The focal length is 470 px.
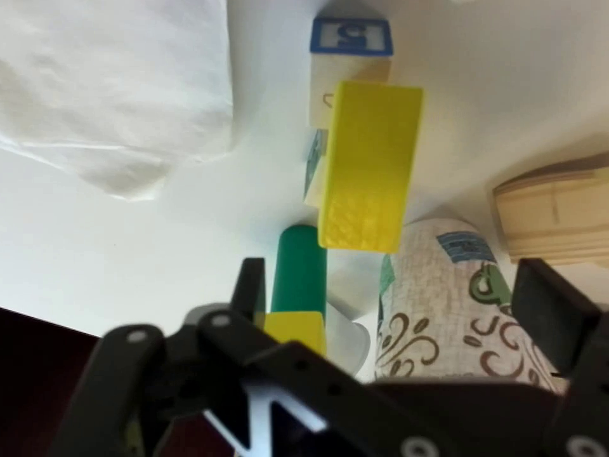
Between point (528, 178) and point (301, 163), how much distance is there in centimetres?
11.0

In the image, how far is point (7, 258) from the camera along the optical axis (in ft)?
0.969

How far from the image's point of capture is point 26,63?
0.638 ft

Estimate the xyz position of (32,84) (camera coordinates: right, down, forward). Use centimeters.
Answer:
(-11.8, -6.3, 20.1)

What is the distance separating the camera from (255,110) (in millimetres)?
209

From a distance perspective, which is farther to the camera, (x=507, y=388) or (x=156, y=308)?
(x=156, y=308)

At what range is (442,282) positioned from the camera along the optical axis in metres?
0.217

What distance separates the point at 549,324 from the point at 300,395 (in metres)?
0.091

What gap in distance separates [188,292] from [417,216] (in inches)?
6.30

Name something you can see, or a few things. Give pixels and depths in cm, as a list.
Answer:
- patterned paper cup (443, 317): 20.2 cm
- yellow block (370, 165): 15.9 cm
- letter blocks (351, 69): 16.1 cm

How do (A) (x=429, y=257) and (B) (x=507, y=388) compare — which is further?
(A) (x=429, y=257)

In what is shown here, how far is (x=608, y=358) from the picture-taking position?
0.312ft

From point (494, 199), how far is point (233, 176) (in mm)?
134

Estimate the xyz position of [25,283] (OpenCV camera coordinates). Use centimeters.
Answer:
(-19.0, 3.7, 31.5)

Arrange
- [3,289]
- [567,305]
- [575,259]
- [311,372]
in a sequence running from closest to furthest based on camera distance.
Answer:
[311,372] < [567,305] < [575,259] < [3,289]

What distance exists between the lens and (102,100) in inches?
8.09

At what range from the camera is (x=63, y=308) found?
13.18 inches

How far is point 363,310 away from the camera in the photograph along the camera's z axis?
317mm
